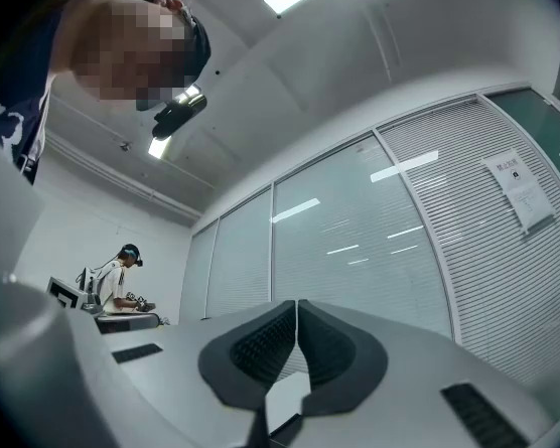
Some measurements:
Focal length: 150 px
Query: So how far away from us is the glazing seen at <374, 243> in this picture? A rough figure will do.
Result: The glazing seen at <374, 243> appears at a camera distance of 75 centimetres.
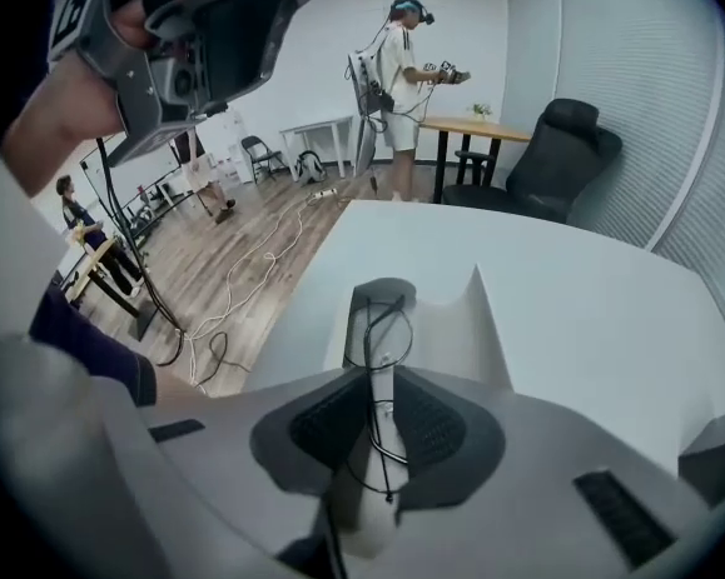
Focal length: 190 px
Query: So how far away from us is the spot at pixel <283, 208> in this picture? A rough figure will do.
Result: The spot at pixel <283, 208> appears at a camera distance of 174 centimetres.
